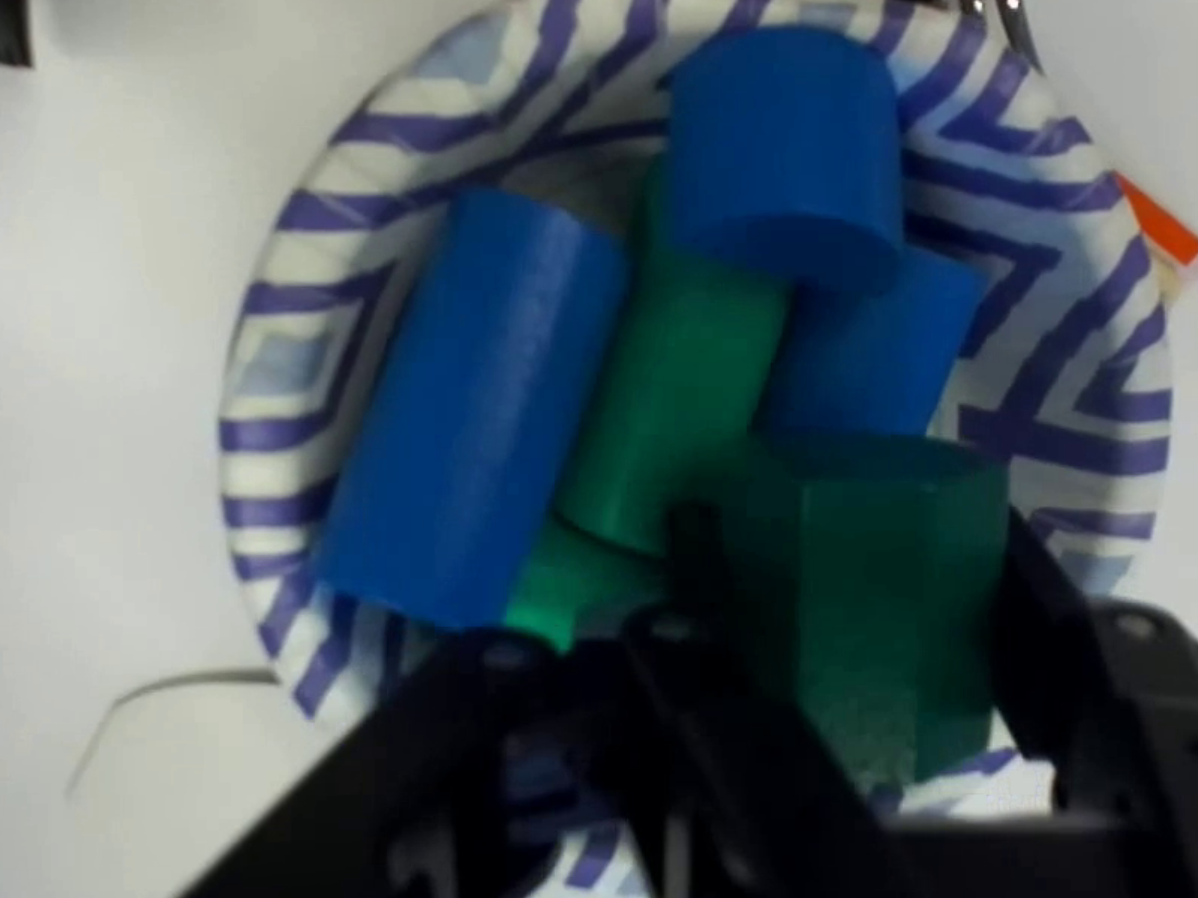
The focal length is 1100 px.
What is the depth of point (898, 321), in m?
0.171
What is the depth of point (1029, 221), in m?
0.176
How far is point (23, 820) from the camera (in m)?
0.208
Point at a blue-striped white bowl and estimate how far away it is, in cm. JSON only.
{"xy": [524, 111], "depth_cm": 15.6}
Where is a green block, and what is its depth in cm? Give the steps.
Pixel: (703, 321)
Edge pixels: (611, 346), (761, 389)
Apparent size = √((761 - 611)² + (389 - 346)²) = 156 px
Actual size ≈ 2.4 cm
Distance from the camera = focal length × actual size / apparent size = 1100 × 2.4 / 156 = 16.9 cm
